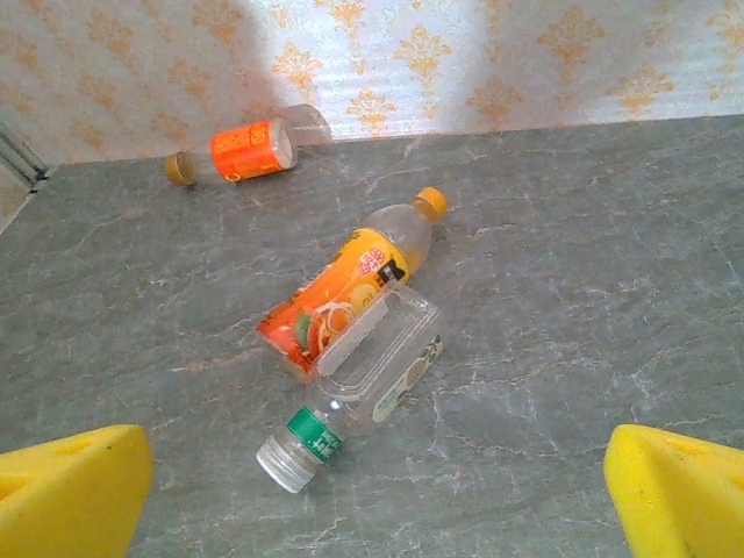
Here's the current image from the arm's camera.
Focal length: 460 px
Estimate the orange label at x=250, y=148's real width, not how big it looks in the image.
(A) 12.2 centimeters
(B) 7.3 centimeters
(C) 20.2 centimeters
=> B
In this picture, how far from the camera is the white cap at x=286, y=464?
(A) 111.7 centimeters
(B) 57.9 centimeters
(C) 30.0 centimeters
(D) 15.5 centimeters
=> C
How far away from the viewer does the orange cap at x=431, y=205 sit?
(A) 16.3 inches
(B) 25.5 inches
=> A
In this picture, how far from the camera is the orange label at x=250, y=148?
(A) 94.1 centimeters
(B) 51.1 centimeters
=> B
